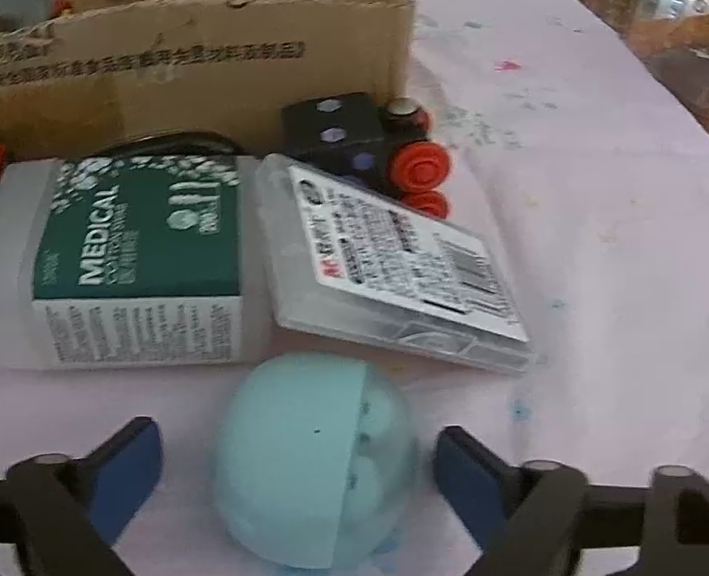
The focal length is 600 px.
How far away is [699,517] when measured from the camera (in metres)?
0.077

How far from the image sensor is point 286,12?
0.548 ft

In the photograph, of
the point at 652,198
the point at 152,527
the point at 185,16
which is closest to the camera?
the point at 152,527

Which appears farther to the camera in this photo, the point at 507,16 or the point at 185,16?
the point at 507,16

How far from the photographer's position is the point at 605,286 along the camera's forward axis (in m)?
0.209

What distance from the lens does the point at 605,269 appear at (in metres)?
0.215

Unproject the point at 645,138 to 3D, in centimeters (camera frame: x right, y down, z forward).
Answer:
(15.3, -7.8, 28.4)

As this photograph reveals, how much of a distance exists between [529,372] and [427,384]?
1.33 inches

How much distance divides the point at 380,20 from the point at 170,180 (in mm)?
81

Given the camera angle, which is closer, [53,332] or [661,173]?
[53,332]

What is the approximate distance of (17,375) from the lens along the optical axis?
0.161 meters

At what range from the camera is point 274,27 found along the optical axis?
17.0 centimetres

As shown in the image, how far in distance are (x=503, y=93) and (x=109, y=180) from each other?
0.689 feet

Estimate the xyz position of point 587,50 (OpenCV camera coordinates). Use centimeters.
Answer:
(15.3, -15.2, 34.8)

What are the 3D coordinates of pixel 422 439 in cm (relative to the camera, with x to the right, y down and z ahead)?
(1.9, 4.1, 16.3)

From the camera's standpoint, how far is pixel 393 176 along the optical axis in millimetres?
186

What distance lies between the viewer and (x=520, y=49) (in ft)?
1.101

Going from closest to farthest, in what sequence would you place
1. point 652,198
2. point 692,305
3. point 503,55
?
point 692,305, point 652,198, point 503,55

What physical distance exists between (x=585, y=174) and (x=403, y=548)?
7.32 inches

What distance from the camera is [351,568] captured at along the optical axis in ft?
0.450

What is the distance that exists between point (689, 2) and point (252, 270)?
35.6 centimetres

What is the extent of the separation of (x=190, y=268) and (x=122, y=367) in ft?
0.152

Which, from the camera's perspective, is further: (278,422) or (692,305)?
(692,305)
